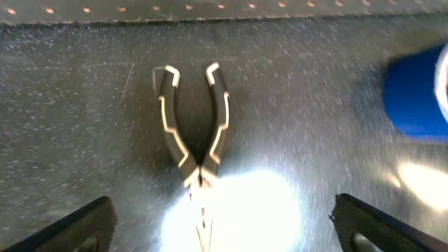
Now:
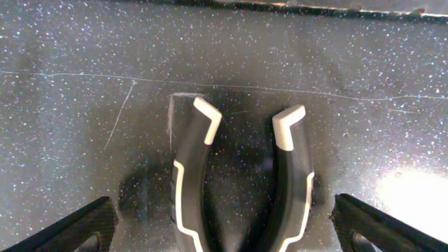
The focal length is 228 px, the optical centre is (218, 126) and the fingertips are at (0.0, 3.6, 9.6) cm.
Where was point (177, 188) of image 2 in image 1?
[162, 109]
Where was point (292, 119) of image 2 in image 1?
[212, 68]
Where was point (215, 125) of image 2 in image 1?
[177, 76]
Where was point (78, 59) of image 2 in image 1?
[102, 57]
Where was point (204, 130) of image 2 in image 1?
[172, 78]
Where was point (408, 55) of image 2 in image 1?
[268, 37]
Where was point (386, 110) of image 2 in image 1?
[263, 64]
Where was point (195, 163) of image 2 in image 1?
[169, 95]
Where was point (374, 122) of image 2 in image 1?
[258, 70]
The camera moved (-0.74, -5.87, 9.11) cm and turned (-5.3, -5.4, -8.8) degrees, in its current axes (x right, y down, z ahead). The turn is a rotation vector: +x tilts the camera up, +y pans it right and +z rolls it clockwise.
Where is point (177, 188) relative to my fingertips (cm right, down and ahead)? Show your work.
Match in image 1: (162, 109)
Lens distortion: small
Without the rotation = (162, 109) rotated by (5.3, 5.4, 8.8) degrees = (189, 81)
Parallax in y = 81 − 188 = -107 px
Pixels from centre = 81 − 126 = -45 px
Depth = (focal length × move down − pixels from centre × move ahead) ÷ parallax = (228 × (-5.87) − (-45) × 9.11) ÷ (-107) = (-1338.36 − (-409.95)) ÷ (-107) = -928.41 ÷ (-107) = 8.7 cm
Right of the camera = (x − centre x) × depth ÷ focal length = (177 − 218) × 8.7 ÷ 228 = -1.6 cm
Down from the camera = (y − centre y) × depth ÷ focal length = (188 − 126) × 8.7 ÷ 228 = 2.4 cm
From the fingertips = (right, down, depth) − fingertips = (-1.6, 2.4, 8.7) − (0.0, 3.6, 9.6) = (-1.6, -1.2, -0.9) cm
Between the fingers? maybe
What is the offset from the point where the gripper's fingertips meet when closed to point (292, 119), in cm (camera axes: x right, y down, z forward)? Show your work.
Match in image 1: (212, 68)
Lens distortion: small
Without the rotation = (212, 68) rotated by (5.3, 5.4, 8.8) degrees = (244, 46)
Parallax in y = 46 − 119 = -73 px
Pixels from centre = 46 − 126 = -80 px
Depth = (focal length × move down − pixels from centre × move ahead) ÷ parallax = (228 × (-5.87) − (-80) × 9.11) ÷ (-73) = (-1338.36 − (-728.8)) ÷ (-73) = -609.56 ÷ (-73) = 8.4 cm
Right of the camera = (x − centre x) × depth ÷ focal length = (292 − 218) × 8.4 ÷ 228 = 2.7 cm
Down from the camera = (y − centre y) × depth ÷ focal length = (119 − 126) × 8.4 ÷ 228 = -0.3 cm
From the fingertips = (right, down, depth) − fingertips = (2.7, -0.3, 8.4) − (0.0, 3.6, 9.6) = (2.7, -3.9, -1.2) cm
Between the fingers? no
